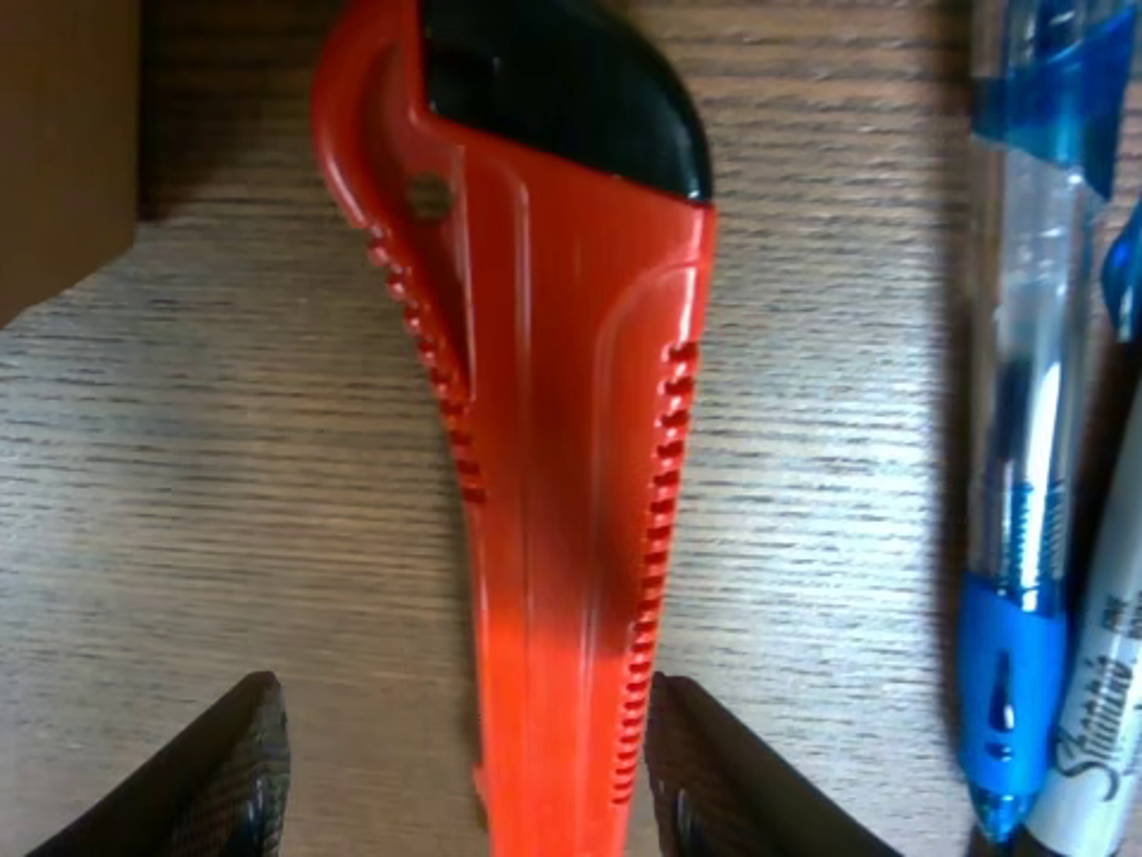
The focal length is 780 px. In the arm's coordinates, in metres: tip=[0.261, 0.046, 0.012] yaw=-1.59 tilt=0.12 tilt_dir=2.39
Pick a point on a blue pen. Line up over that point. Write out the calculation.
Blue pen: at (1050, 44)
Where the gripper would land: (474, 641)
Offset right in the image ≈ 0.050 m
Offset up in the image ≈ 0.073 m
Image right, in the arm's axes = (cos(yaw), sin(yaw)) = (cos(-1.59), sin(-1.59)) = (-0.019, -1.000)
Image up, in the arm's axes = (-sin(yaw), cos(yaw)) = (1.000, -0.019)
Move = offset right × image right + offset up × image up = 0.050 × (-0.019, -1.000) + 0.073 × (1.000, -0.019) = (0.072, -0.051) m
Target = tip + move = (0.261, 0.046) + (0.072, -0.051) = (0.333, -0.005) m
Length of the move = √(0.072² + (-0.051)²) = 0.088 m
Already lined up (within 0.02 m)? 0.088 ≥ 0.02, so no
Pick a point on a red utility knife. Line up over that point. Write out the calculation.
Red utility knife: at (510, 98)
Where the gripper would land: (474, 641)
Offset right in the image ≈ 0.003 m
Offset up in the image ≈ 0.069 m
Image right, in the arm's axes = (cos(yaw), sin(yaw)) = (cos(-1.59), sin(-1.59)) = (-0.019, -1.000)
Image up, in the arm's axes = (-sin(yaw), cos(yaw)) = (1.000, -0.019)
Move = offset right × image right + offset up × image up = 0.003 × (-0.019, -1.000) + 0.069 × (1.000, -0.019) = (0.069, -0.004) m
Target = tip + move = (0.261, 0.046) + (0.069, -0.004) = (0.330, 0.042) m
Length of the move = √(0.069² + (-0.004)²) = 0.069 m
Already lined up (within 0.02 m)? 0.069 ≥ 0.02, so no
